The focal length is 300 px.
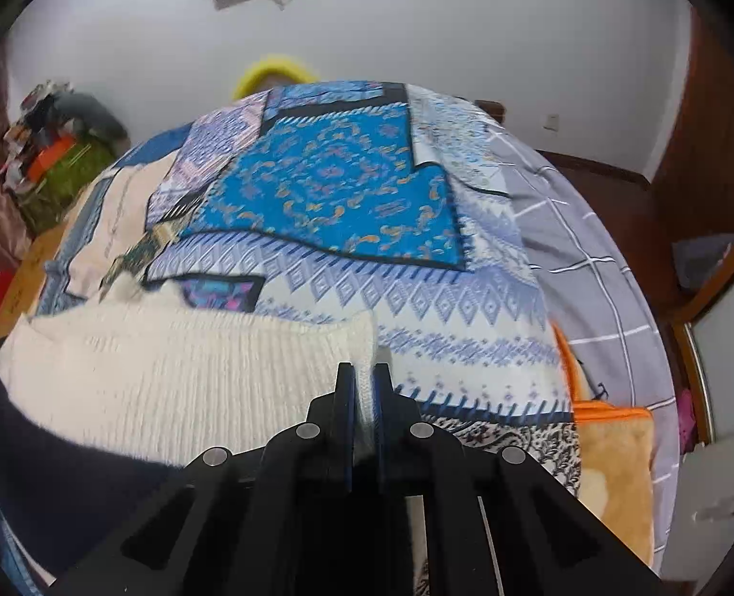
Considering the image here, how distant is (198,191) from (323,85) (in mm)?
272

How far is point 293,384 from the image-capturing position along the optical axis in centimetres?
11.9

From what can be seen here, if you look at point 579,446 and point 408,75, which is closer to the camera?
point 579,446

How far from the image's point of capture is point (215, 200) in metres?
0.26

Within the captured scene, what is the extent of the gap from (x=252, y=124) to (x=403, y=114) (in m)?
0.23

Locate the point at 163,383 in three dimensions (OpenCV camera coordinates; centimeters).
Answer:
(-9.3, 3.9, 10.8)

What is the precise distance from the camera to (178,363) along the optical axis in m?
0.12

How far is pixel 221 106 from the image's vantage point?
98.9 cm

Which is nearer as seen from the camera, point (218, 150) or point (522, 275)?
point (522, 275)

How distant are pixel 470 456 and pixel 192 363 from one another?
12.0 centimetres

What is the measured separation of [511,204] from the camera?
0.28m

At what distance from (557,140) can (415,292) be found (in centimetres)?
153.2

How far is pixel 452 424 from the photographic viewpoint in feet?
0.49

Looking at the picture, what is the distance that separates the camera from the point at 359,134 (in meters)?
0.33

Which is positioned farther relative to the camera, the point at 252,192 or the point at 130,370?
the point at 252,192

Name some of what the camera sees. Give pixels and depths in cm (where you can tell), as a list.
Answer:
- cream ribbed knit garment (175, 367): 11.5 cm
- grey checked sheet (597, 252): 24.2 cm
- patchwork bedspread (329, 186): 28.0 cm
- orange-edged tan blanket (612, 463)

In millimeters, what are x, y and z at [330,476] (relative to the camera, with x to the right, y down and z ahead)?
(-9, 44, 62)

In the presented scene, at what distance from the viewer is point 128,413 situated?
0.311 feet
